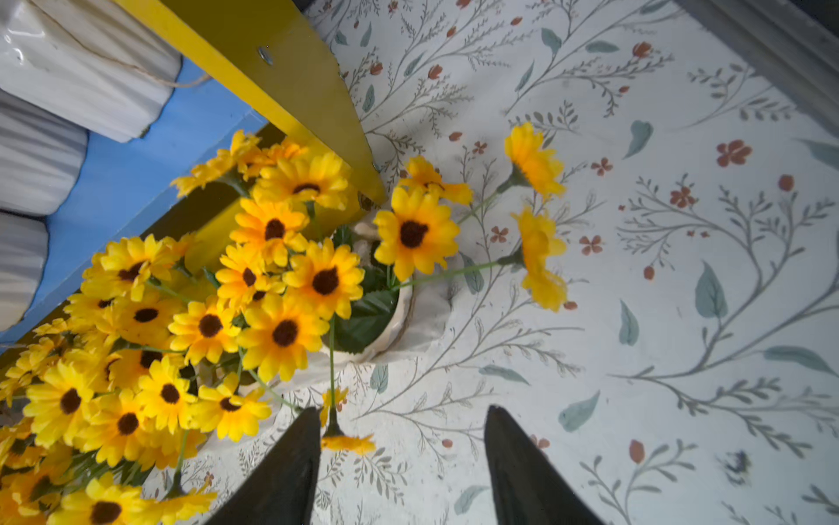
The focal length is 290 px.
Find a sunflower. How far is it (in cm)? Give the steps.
Location: (417, 230)
Endpoints: (382, 210), (444, 257)
Apparent size = √((444 - 382)² + (257 - 210)²) = 78 px
Physical size ≈ 3.0 cm
Depth = focal length × physical size / apparent size = 290 × 3.0 / 78 = 11.2 cm
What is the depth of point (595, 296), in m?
0.20
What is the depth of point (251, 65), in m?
0.16
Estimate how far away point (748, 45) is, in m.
0.19
